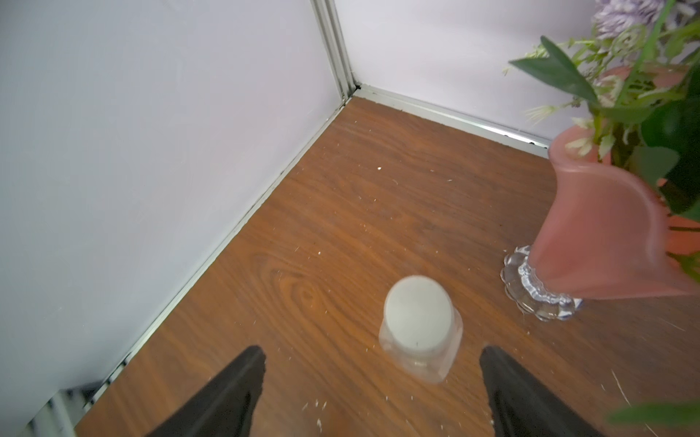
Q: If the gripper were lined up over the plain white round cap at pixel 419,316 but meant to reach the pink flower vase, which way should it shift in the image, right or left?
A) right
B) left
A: A
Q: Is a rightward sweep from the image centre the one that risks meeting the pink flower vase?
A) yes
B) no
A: A
